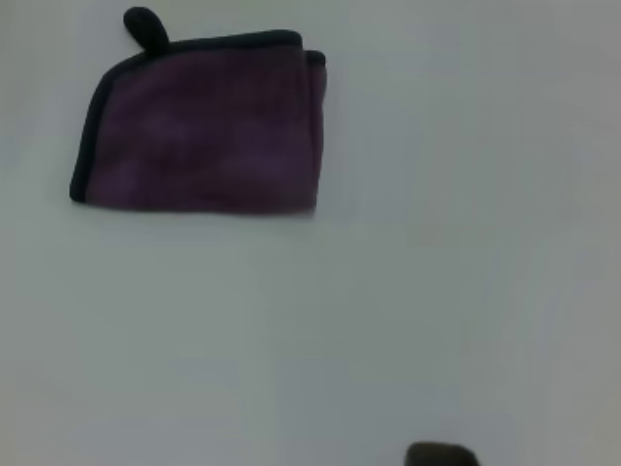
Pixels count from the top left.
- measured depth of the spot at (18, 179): 56 cm
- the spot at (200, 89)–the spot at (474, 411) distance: 23 cm
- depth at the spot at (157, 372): 51 cm
